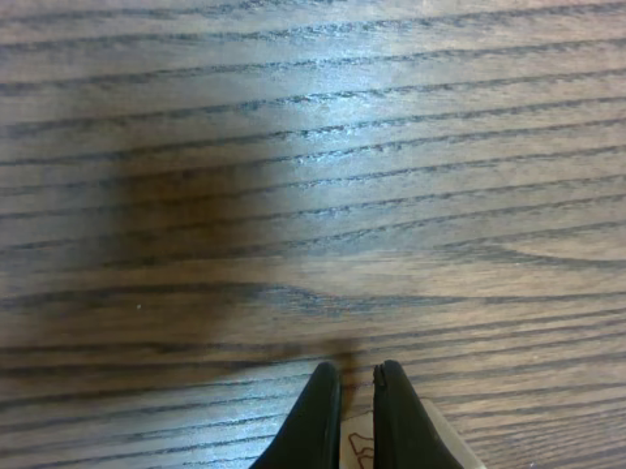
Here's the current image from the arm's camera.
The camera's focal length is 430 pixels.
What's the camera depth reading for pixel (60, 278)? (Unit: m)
0.096
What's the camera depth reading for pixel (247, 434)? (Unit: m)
0.109
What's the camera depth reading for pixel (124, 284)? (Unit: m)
0.099
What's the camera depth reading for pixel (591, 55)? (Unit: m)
0.111
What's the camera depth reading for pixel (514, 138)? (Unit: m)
0.110
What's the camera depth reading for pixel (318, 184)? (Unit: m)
0.103
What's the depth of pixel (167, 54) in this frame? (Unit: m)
0.094
